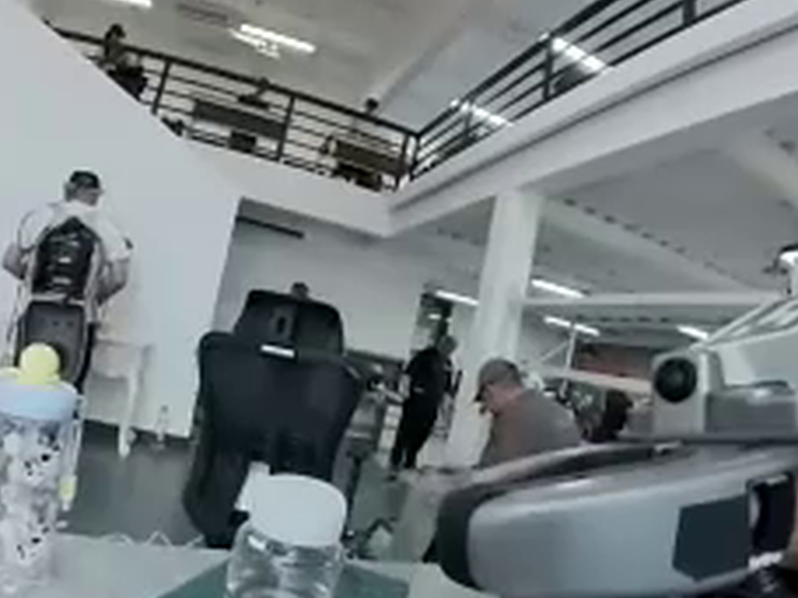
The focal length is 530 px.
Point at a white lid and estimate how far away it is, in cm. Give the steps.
Location: (295, 508)
Endpoints: (250, 512), (344, 512)
Apparent size = 344 - 250 = 94 px
Physical size ≈ 6.2 cm
Distance = focal length × physical size / apparent size = 530 × 6.2 / 94 = 35.0 cm
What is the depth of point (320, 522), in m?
0.335
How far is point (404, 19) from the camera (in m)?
6.016
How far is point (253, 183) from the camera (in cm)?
530.0
